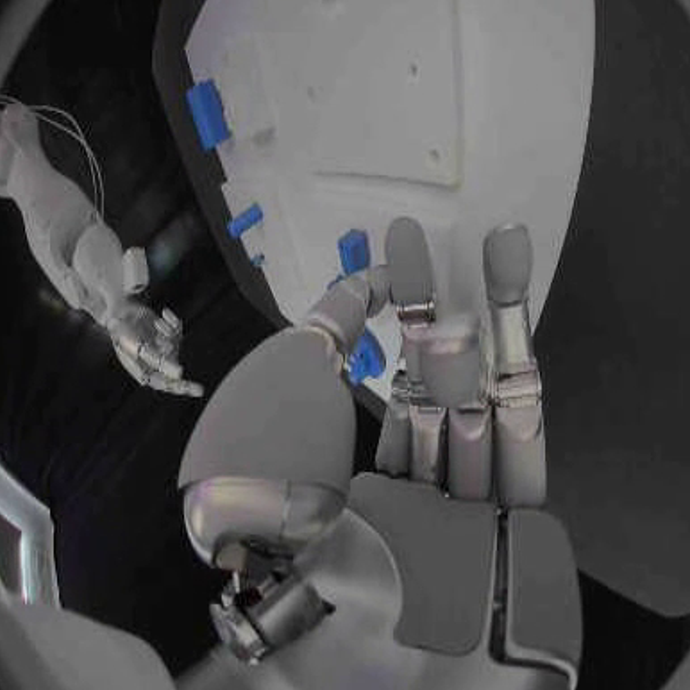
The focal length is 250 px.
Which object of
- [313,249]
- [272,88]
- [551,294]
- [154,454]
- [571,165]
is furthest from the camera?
[154,454]

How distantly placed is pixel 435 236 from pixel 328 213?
0.091 m

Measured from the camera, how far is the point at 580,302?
3.30 inches

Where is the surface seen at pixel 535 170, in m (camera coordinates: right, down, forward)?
(0.075, -0.056, 0.070)

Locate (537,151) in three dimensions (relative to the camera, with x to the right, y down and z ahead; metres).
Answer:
(0.073, -0.061, 0.064)

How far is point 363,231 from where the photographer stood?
0.156 meters

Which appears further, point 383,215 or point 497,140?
point 383,215

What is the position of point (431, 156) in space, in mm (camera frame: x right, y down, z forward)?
(39, -70, 95)

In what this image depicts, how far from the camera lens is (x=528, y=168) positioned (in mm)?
71

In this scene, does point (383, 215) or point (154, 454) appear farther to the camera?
point (154, 454)

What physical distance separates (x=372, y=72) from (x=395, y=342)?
0.539 ft

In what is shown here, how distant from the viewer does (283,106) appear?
0.459 feet

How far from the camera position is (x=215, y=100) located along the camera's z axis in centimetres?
17.6

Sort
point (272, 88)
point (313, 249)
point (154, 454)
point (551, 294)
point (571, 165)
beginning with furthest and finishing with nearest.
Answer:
point (154, 454)
point (313, 249)
point (272, 88)
point (551, 294)
point (571, 165)

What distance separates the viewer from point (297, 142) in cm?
15.3

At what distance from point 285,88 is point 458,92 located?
0.118 meters

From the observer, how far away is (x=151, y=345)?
0.284 metres

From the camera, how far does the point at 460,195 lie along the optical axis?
0.102 m

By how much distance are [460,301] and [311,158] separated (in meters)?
0.127

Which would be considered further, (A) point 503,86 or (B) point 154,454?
(B) point 154,454

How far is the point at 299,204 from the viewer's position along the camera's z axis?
0.660 ft

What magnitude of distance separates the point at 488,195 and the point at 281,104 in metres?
0.148

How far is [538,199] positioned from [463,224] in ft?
0.133
